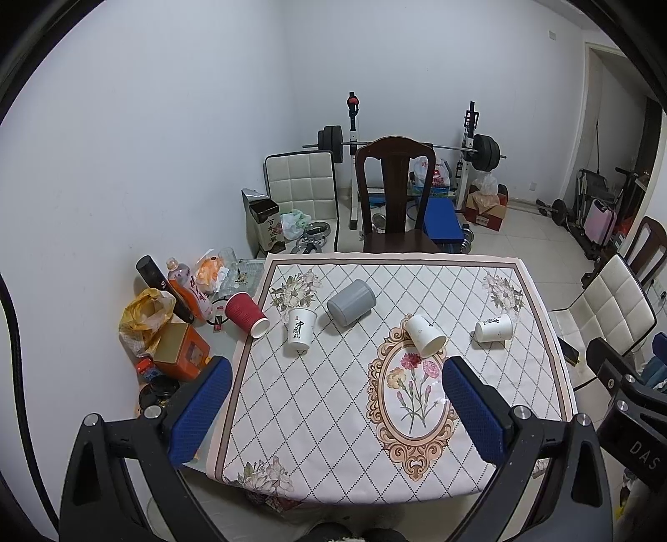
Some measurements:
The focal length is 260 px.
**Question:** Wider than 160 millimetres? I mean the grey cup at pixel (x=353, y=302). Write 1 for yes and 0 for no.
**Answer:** 0

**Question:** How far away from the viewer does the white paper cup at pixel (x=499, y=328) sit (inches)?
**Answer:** about 21.2 inches

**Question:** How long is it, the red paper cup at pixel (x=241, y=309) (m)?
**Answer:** about 0.131 metres

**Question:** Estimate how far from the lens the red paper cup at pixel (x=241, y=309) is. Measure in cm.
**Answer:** about 63.4 centimetres

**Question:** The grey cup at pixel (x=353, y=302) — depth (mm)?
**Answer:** about 623 millimetres

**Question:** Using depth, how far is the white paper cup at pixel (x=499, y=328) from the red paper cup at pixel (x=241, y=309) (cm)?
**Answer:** about 66.2 centimetres

